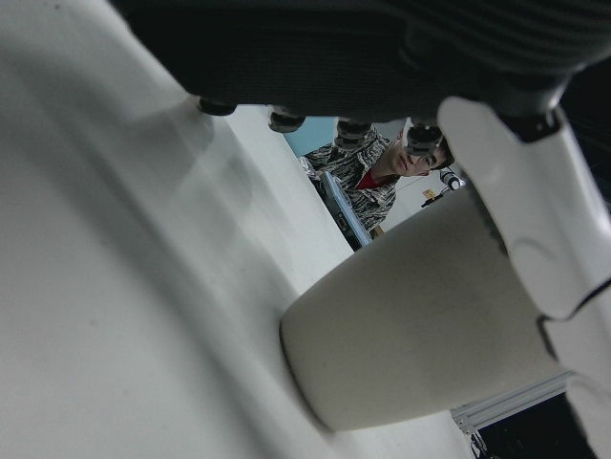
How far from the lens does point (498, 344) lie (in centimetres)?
13.2

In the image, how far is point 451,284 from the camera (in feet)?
0.447

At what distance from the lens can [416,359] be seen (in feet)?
0.463

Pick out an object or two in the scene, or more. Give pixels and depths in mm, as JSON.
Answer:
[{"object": "cup", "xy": [420, 326], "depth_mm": 139}]

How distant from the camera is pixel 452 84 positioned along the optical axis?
78 mm

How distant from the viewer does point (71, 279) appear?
84mm

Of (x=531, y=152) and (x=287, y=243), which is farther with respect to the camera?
(x=287, y=243)

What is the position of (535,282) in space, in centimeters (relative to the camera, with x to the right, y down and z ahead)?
(4.4, 1.1, 8.5)

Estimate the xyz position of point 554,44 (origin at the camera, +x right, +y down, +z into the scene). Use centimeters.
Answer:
(3.4, -2.5, 6.0)

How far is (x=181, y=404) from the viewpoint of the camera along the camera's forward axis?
0.315ft

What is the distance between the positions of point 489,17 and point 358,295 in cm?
10.7

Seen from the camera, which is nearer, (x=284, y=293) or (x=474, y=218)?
(x=474, y=218)

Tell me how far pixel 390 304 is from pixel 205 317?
0.060m

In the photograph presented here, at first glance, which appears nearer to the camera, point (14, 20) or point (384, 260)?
point (14, 20)

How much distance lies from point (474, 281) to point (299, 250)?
0.550 ft

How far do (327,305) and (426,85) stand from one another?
0.093 metres

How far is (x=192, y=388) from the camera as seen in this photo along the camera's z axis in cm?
10.3

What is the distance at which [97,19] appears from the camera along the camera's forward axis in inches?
6.44
